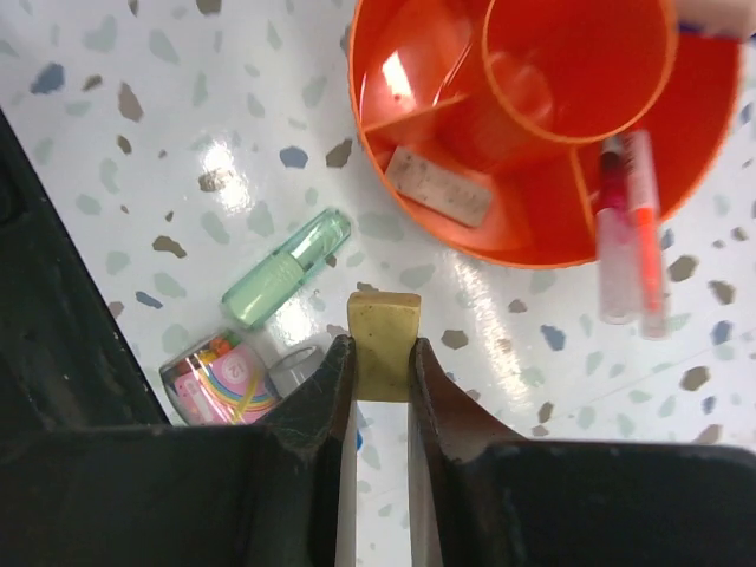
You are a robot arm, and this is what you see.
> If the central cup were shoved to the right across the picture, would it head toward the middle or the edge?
the edge
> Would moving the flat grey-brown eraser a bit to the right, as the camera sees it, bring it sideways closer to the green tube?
no
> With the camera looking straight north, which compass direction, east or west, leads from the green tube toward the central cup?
east
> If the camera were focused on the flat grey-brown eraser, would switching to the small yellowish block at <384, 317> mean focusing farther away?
no
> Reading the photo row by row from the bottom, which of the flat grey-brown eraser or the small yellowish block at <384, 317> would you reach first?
the small yellowish block
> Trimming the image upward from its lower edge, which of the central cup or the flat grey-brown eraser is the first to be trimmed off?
the flat grey-brown eraser
